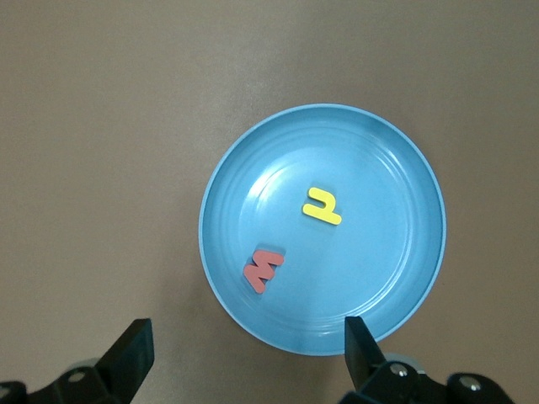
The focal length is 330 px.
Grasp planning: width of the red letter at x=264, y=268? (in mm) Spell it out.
Twenty-two millimetres
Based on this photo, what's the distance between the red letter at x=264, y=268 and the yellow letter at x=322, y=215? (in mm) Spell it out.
Sixty-five millimetres
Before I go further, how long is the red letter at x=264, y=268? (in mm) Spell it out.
Thirty-one millimetres
